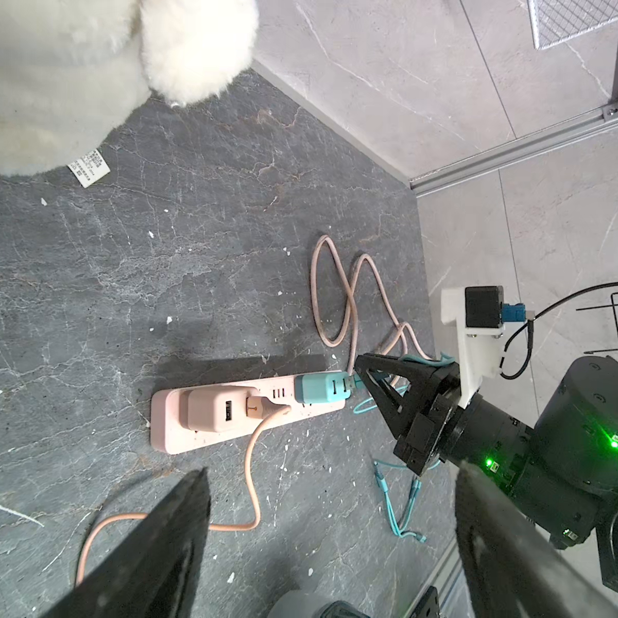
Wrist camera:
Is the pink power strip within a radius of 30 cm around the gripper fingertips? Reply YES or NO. YES
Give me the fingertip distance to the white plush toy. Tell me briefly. The gap from the gripper tips to the white plush toy is around 21.2 cm.
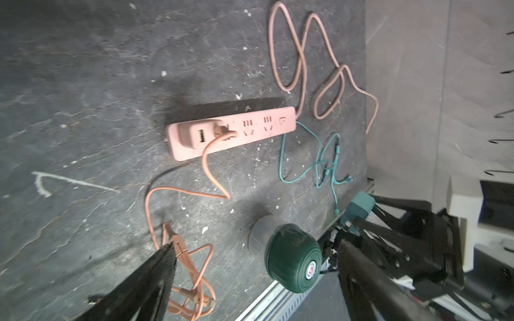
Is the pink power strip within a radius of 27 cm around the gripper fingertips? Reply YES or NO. YES
